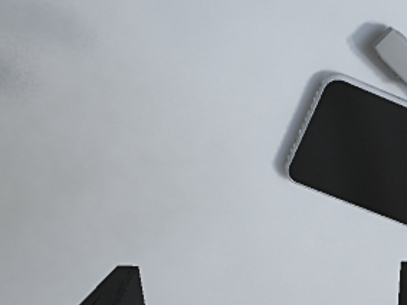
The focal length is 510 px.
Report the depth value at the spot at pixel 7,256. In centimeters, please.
35.5 cm
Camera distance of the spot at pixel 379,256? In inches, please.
11.8 in
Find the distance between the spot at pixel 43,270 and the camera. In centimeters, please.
35.5 cm
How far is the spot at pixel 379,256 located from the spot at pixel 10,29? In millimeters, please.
244 mm
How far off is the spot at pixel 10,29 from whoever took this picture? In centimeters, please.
29.1 cm
